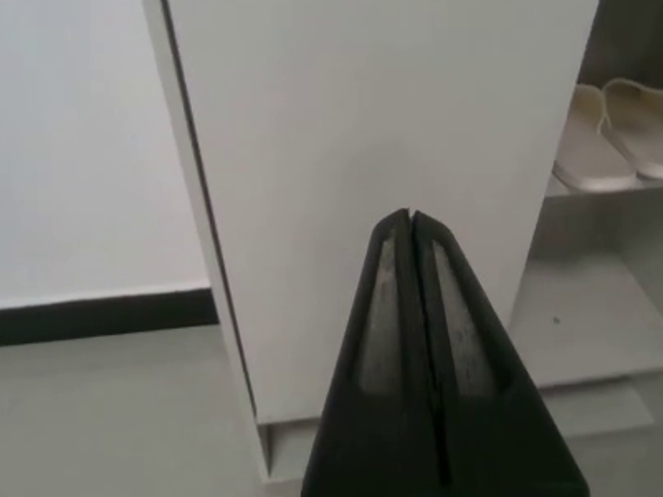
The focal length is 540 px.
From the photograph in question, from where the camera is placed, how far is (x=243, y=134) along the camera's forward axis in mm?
352

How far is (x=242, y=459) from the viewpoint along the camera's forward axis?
0.67 m

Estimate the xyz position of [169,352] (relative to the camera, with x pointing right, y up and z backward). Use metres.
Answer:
(-0.228, -0.148, -0.782)

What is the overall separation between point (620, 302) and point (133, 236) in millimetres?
634

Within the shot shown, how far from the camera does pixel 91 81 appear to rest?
1.928ft

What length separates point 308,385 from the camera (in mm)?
527

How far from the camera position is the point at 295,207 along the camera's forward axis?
393 millimetres

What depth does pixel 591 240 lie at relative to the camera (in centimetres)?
74.1

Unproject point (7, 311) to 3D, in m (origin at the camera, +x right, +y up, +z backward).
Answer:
(-0.438, -0.085, -0.760)

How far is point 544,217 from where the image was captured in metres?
0.76

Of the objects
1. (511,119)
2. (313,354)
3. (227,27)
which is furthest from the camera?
(313,354)

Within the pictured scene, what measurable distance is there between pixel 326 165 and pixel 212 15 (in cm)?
11.9

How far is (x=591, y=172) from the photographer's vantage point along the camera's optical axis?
0.49m

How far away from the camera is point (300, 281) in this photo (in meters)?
0.44

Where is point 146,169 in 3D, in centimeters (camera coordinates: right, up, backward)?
(-21.9, 9.5, -66.0)

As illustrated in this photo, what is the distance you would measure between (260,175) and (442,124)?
0.13 meters

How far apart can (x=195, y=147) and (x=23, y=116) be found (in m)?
0.36

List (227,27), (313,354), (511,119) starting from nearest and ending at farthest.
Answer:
(227,27), (511,119), (313,354)

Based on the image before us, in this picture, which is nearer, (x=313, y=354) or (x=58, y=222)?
(x=313, y=354)

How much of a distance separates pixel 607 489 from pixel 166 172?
65.7 centimetres

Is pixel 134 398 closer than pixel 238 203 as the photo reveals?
No

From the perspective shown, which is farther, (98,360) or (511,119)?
(98,360)

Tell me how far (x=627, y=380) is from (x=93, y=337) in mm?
756
